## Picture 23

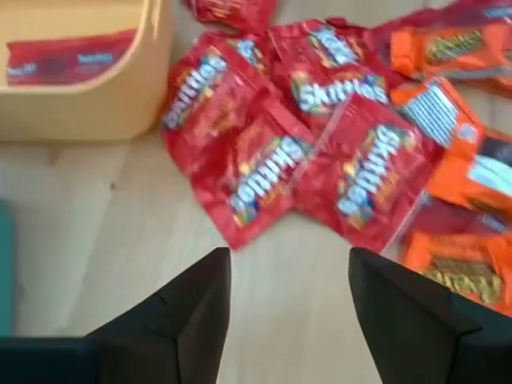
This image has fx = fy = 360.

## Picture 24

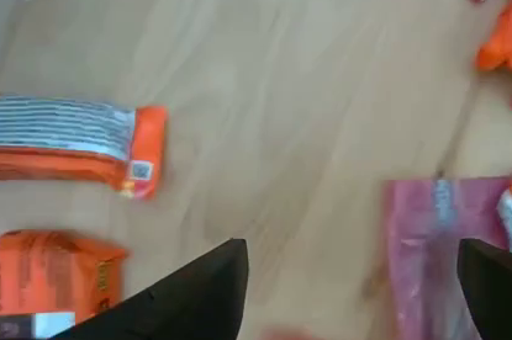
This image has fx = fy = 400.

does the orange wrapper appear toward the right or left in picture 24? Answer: left
